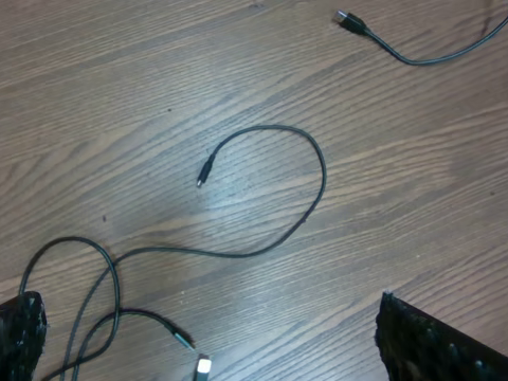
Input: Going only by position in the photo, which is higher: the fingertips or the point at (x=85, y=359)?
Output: the fingertips
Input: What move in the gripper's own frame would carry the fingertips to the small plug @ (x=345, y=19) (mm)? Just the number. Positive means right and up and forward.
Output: (160, 77, 404)
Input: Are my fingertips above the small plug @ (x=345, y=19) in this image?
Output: no
